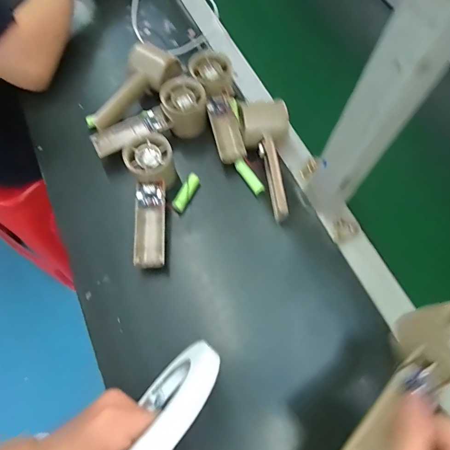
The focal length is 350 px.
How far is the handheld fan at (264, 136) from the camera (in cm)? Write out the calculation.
Endpoints: (262, 100), (276, 221)
Physical size ~ 15.5 cm
Size in the image = sqrt((276 - 262)**2 + (221 - 100)**2) = 122 px
Depth = focal length * physical size / size in the image = 350 * 15.5 / 122 = 44.5 cm
